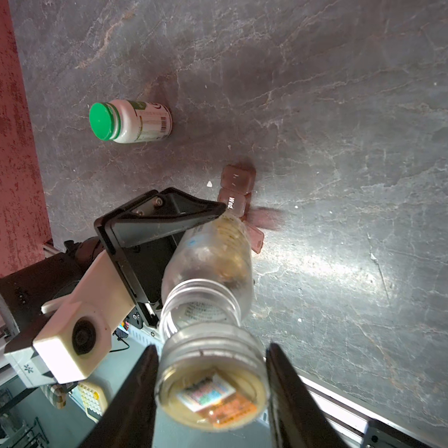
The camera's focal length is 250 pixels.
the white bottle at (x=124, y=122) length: 4.3 inches
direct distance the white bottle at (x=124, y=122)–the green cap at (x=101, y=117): 1.0 inches
